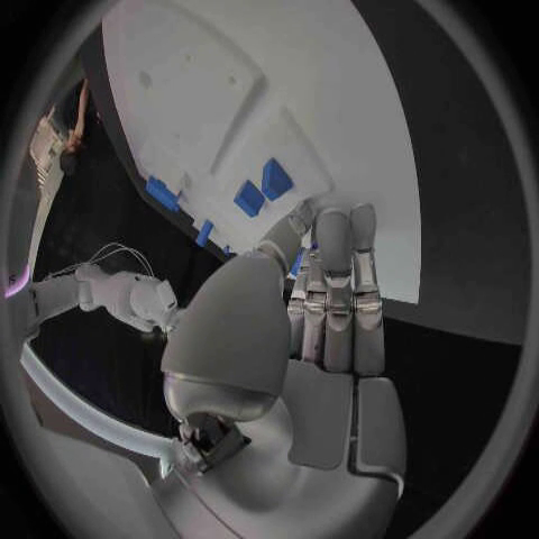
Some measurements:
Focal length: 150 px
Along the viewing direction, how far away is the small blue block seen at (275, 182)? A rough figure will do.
The camera is 9 centimetres from the small blue block seen at (275, 182).

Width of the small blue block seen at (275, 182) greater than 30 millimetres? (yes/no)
no

